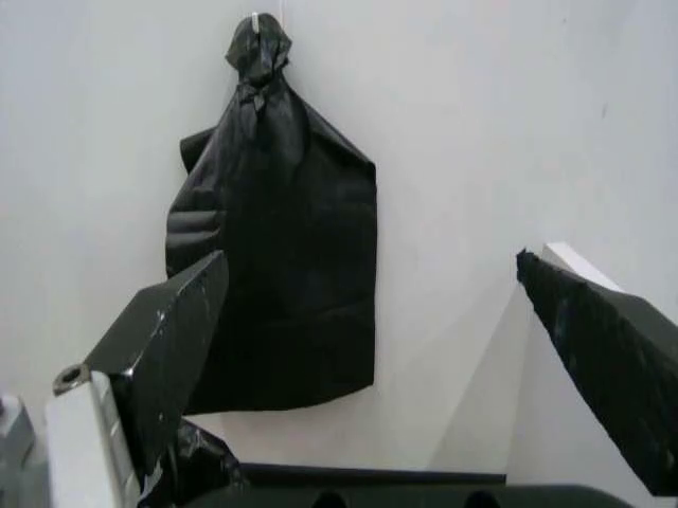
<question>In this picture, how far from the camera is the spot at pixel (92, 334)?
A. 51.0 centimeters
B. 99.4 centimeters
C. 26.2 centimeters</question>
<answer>A</answer>
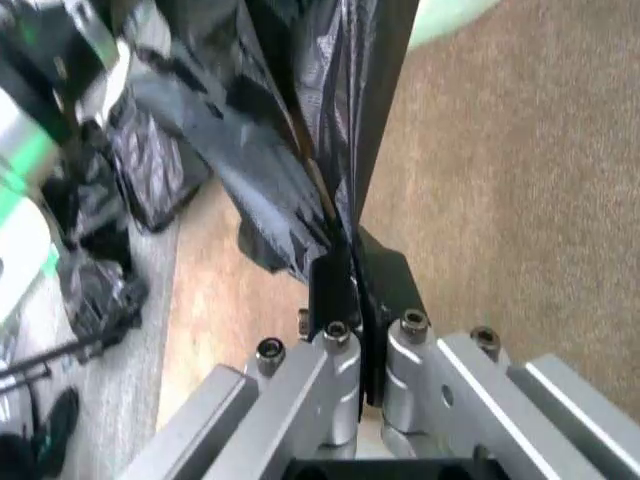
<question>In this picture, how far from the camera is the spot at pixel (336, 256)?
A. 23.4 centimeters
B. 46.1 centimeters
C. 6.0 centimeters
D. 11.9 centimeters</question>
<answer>D</answer>
